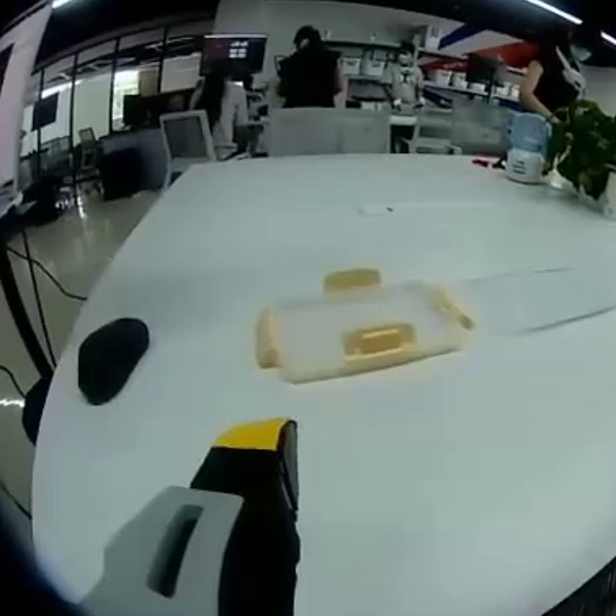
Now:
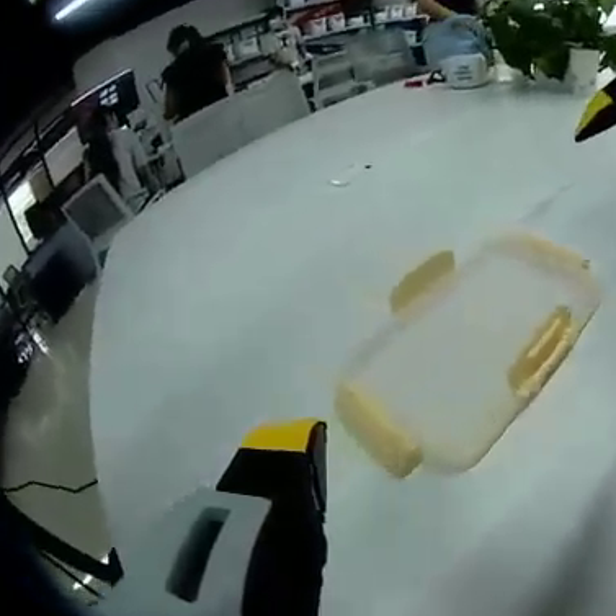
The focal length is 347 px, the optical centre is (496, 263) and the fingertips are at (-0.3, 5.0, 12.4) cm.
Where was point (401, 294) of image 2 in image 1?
[331, 282]
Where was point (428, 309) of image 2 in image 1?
[347, 302]
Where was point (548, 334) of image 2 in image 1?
[385, 332]
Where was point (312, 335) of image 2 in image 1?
[273, 285]
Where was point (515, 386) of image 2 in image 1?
[347, 352]
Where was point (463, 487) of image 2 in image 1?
[284, 389]
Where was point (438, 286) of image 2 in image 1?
[361, 291]
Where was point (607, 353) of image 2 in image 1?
[429, 376]
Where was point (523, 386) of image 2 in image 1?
[353, 356]
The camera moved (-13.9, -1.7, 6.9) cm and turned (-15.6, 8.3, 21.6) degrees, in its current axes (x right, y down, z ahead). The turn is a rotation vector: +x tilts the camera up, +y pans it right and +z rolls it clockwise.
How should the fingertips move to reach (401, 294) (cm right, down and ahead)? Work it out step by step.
In image 1: (331, 282)
Lens distortion: too large to triangulate
Depth ≈ 22.2 cm
Right of the camera ≈ -6.3 cm
Down from the camera ≈ 2.1 cm
Offset = (right, down, depth) - fingertips = (-6.3, 2.1, 22.2) - (-0.3, 5.0, 12.4) = (-6.0, -2.9, 9.8) cm
Would the fingertips close on that exact spot? no
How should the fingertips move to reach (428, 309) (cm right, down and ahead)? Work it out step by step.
In image 1: (347, 302)
Lens distortion: too large to triangulate
Depth ≈ 24.7 cm
Right of the camera = (x - centre x) × depth / focal length = (428 - 496) × 24.7 / 347 = -4.8 cm
Down from the camera = (y - centre y) × depth / focal length = (309 - 263) × 24.7 / 347 = 3.3 cm
Offset = (right, down, depth) - fingertips = (-4.8, 3.3, 24.7) - (-0.3, 5.0, 12.4) = (-4.5, -1.7, 12.3) cm
Would the fingertips close on that exact spot? no
